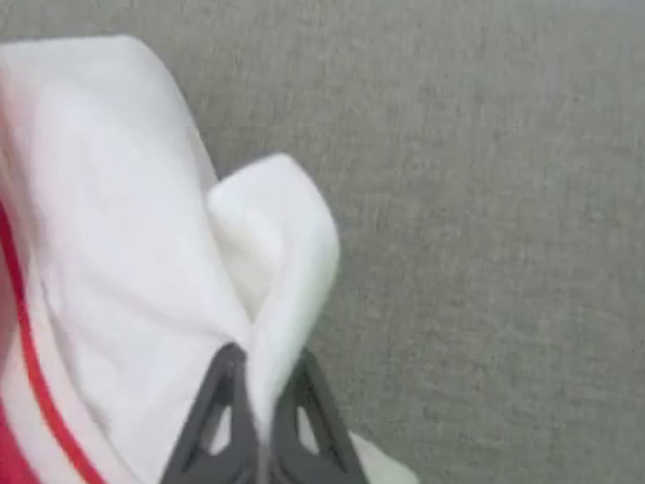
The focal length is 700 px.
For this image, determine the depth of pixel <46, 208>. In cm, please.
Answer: Around 13.2 centimetres.
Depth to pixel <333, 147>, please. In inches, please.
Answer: I'd say 7.3 inches.
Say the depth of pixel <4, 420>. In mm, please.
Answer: Estimated at 121 millimetres.
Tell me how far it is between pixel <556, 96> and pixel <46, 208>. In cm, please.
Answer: Looks like 13.9 centimetres.
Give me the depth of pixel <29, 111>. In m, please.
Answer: It's roughly 0.140 metres from the lens.
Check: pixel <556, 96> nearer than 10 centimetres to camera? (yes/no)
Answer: No.
